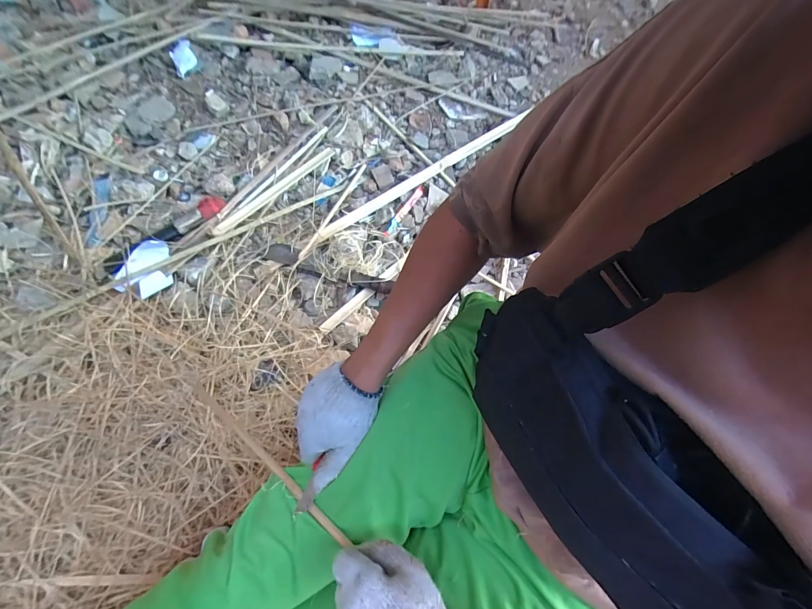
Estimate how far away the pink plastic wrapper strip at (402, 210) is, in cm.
91.6
